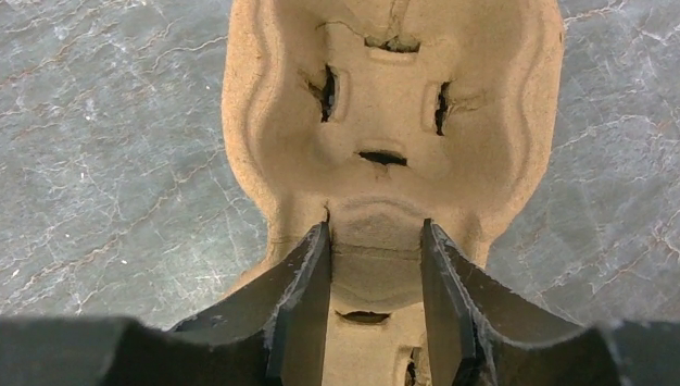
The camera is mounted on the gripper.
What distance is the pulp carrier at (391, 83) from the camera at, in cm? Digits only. 18.6
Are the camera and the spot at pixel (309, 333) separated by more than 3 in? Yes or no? yes
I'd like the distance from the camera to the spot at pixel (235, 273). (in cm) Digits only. 23.2
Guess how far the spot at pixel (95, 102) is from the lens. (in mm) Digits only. 232
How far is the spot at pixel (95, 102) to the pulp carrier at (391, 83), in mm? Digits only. 144
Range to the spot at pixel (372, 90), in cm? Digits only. 18.6
